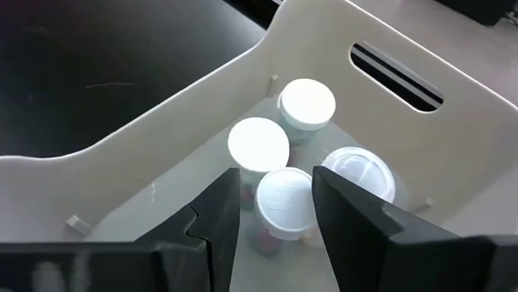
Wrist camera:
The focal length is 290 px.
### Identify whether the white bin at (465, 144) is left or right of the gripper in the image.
right

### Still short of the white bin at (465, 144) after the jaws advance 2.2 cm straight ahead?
yes

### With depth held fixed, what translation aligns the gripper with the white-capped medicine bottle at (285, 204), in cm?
0.1 cm to the right, then 0.7 cm down

